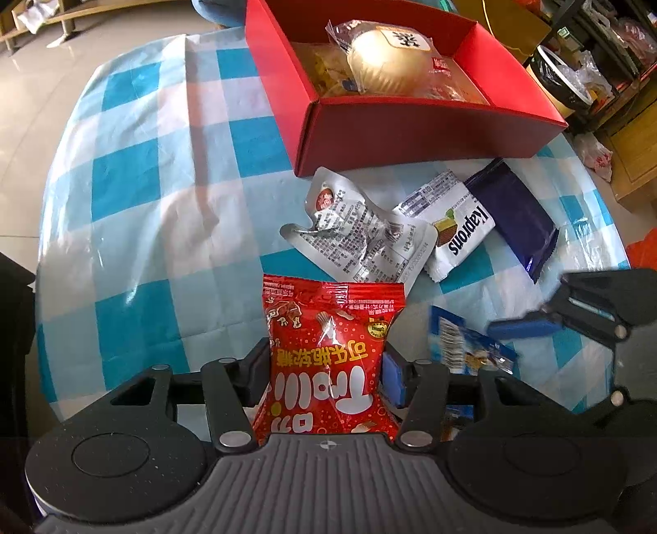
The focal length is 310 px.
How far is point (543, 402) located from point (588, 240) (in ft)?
1.151

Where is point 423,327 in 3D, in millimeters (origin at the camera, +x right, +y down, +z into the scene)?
(62, 32, 192)

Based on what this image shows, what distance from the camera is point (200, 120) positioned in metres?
0.194

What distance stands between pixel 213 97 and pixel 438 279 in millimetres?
221

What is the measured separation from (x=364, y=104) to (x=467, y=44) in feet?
0.987

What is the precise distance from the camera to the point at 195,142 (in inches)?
7.41

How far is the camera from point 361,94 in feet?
0.597

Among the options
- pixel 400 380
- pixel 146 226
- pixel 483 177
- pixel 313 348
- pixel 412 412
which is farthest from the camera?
pixel 483 177

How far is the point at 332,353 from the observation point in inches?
5.46

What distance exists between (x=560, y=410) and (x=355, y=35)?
239 millimetres

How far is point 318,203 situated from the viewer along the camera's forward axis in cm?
18.2

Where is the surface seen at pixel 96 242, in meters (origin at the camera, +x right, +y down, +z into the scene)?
(-0.150, -0.023, 0.156)

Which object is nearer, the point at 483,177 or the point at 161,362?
the point at 161,362

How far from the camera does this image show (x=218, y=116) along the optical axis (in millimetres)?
199

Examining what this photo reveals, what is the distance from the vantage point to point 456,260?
0.633 ft

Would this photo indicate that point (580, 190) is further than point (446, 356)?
Yes

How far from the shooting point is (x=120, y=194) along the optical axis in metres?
0.167

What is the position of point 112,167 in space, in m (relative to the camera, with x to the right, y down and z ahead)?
(-0.155, -0.080, 0.170)

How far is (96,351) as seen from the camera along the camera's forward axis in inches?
5.52

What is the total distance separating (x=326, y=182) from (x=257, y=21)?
159 millimetres

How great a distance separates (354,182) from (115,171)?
174 millimetres

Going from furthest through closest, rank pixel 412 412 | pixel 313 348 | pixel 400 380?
pixel 313 348 > pixel 400 380 > pixel 412 412
